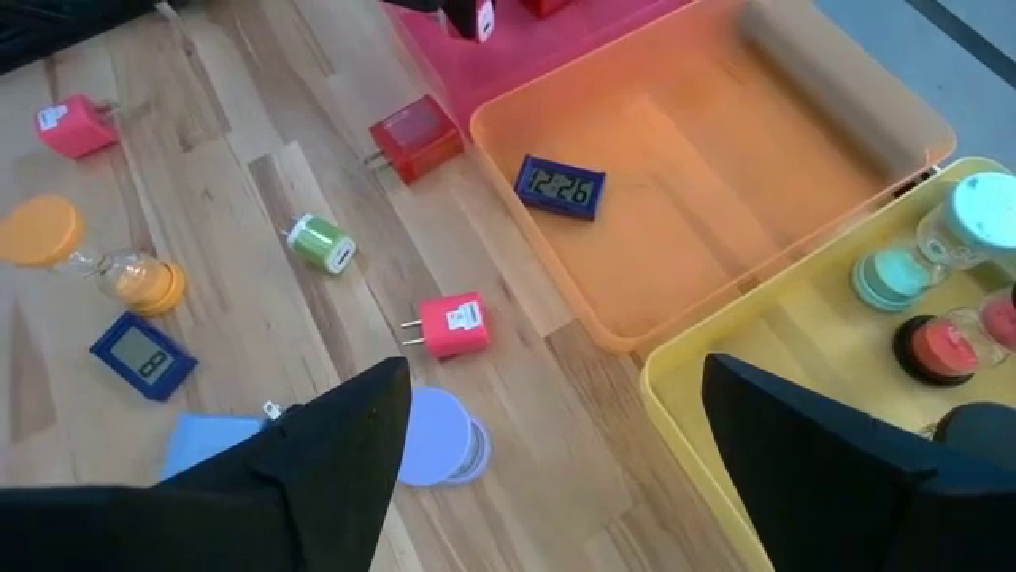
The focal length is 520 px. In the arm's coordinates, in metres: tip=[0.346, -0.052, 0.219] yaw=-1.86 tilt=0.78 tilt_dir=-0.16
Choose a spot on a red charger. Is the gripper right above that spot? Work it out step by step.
Red charger: pixel (453, 326)
Spot straight below the gripper: (579, 461)
Gap right in the image: about -0.074 m
Gap up in the image: about 0.077 m
Image right, in the arm's axes = (cos(yaw), sin(yaw)) = (cos(-1.86), sin(-1.86)) = (-0.285, -0.958)
Image up, in the arm's axes = (-sin(yaw), cos(yaw)) = (0.958, -0.285)
Move = gap right * image right + gap up * image up = -0.074 * (-0.285, -0.958) + 0.077 * (0.958, -0.285) = (0.095, 0.049) m
Target = tip + move = (0.346, -0.052) + (0.095, 0.049) = (0.441, -0.003) m
Distance to move = sqrt(0.095^2 + 0.049^2) = 0.107 m
Lined up (within 0.02 m)? 0.107 >= 0.02, so no
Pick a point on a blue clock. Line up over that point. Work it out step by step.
Blue clock: pixel (138, 351)
Spot straight below the gripper: (579, 461)
Gap right in the image: about -0.297 m
Gap up in the image: about 0.069 m
Image right, in the arm's axes = (cos(yaw), sin(yaw)) = (cos(-1.86), sin(-1.86)) = (-0.285, -0.958)
Image up, in the arm's axes = (-sin(yaw), cos(yaw)) = (0.958, -0.285)
Move = gap right * image right + gap up * image up = -0.297 * (-0.285, -0.958) + 0.069 * (0.958, -0.285) = (0.151, 0.265) m
Target = tip + move = (0.346, -0.052) + (0.151, 0.265) = (0.497, 0.213) m
Distance to move = sqrt(0.151^2 + 0.265^2) = 0.305 m
Lined up already (within 0.02 m)? 0.305 >= 0.02, so no
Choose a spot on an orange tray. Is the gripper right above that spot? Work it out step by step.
Orange tray: pixel (753, 134)
Spot straight below the gripper: (579, 461)
Gap right in the image: about 0.145 m
Gap up in the image: about 0.239 m
Image right, in the arm's axes = (cos(yaw), sin(yaw)) = (cos(-1.86), sin(-1.86)) = (-0.285, -0.958)
Image up, in the arm's axes = (-sin(yaw), cos(yaw)) = (0.958, -0.285)
Move = gap right * image right + gap up * image up = 0.145 * (-0.285, -0.958) + 0.239 * (0.958, -0.285) = (0.188, -0.207) m
Target = tip + move = (0.346, -0.052) + (0.188, -0.207) = (0.534, -0.259) m
Distance to move = sqrt(0.188^2 + (-0.207)^2) = 0.280 m
Lined up (within 0.02 m)? 0.280 >= 0.02, so no
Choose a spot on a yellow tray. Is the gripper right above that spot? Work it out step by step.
Yellow tray: pixel (799, 328)
Spot straight below the gripper: (579, 461)
Gap right in the image: about 0.150 m
Gap up in the image: about 0.083 m
Image right, in the arm's axes = (cos(yaw), sin(yaw)) = (cos(-1.86), sin(-1.86)) = (-0.285, -0.958)
Image up, in the arm's axes = (-sin(yaw), cos(yaw)) = (0.958, -0.285)
Move = gap right * image right + gap up * image up = 0.150 * (-0.285, -0.958) + 0.083 * (0.958, -0.285) = (0.037, -0.167) m
Target = tip + move = (0.346, -0.052) + (0.037, -0.167) = (0.383, -0.219) m
Distance to move = sqrt(0.037^2 + (-0.167)^2) = 0.171 m
Lined up (within 0.02 m)? 0.171 >= 0.02, so no
